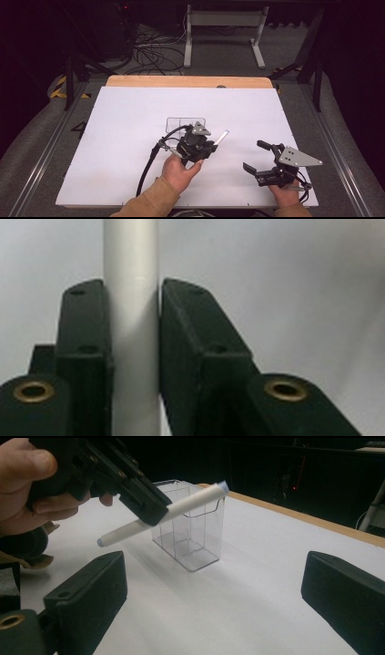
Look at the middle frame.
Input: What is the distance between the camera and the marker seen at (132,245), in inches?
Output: Somewhere near 3.8 inches.
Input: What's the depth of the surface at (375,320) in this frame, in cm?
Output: The camera is 28.3 centimeters from the surface at (375,320).
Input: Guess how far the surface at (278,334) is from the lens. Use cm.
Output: Around 25.8 centimeters.
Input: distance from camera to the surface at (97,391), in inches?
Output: Roughly 2.9 inches from the viewpoint.
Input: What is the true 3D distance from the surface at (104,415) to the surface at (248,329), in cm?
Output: Somewhere around 18.3 centimeters.
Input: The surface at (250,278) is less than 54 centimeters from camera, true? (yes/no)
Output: yes
